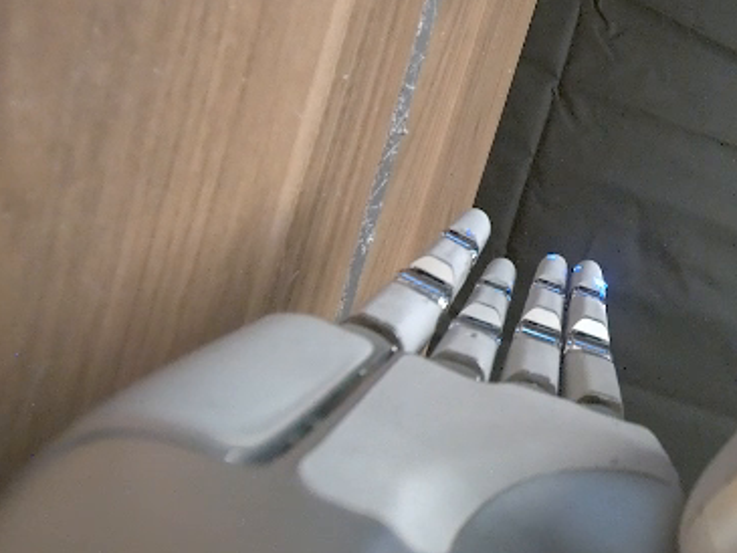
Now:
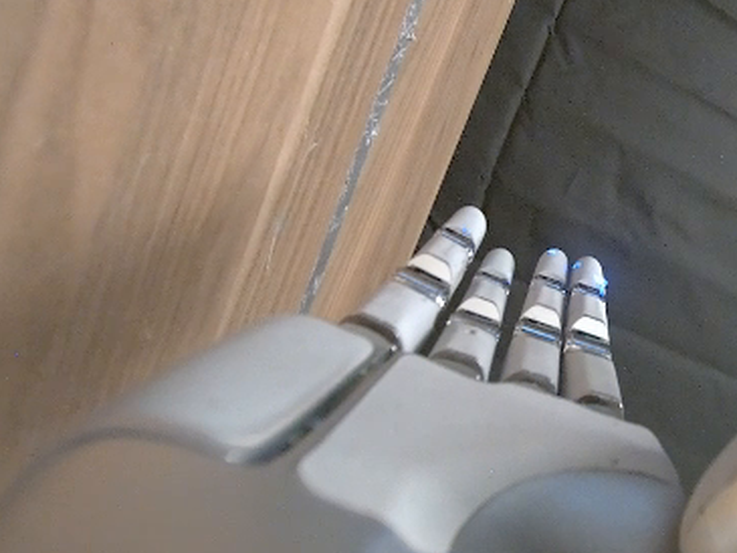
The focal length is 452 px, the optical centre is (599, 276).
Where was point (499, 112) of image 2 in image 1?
[508, 182]
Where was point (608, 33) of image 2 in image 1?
[614, 88]
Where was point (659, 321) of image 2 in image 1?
[700, 384]
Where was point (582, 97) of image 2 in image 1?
[593, 157]
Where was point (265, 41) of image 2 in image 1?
[209, 181]
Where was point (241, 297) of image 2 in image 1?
hidden
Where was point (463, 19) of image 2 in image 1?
[460, 99]
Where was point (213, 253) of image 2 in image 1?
hidden
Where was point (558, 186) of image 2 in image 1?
[576, 252]
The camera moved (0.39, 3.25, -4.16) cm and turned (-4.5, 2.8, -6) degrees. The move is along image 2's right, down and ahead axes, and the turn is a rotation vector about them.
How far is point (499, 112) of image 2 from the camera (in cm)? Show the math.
Same point in image 1: (508, 182)
Lens distortion: small, but non-square pixels can throw off triangulation
Estimated depth ≈ 54.4 cm
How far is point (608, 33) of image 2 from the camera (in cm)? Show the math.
Same point in image 1: (614, 88)
Lens distortion: small, but non-square pixels can throw off triangulation
Estimated depth ≈ 54.0 cm
